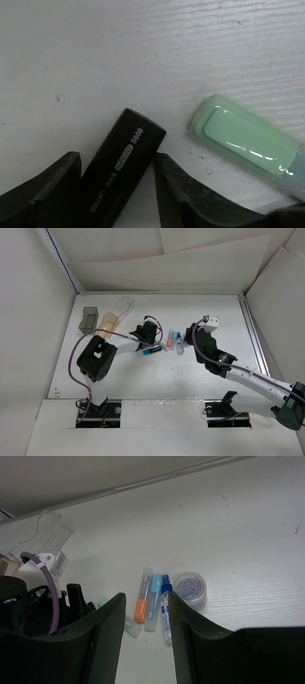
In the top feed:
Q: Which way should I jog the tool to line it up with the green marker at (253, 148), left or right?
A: Right
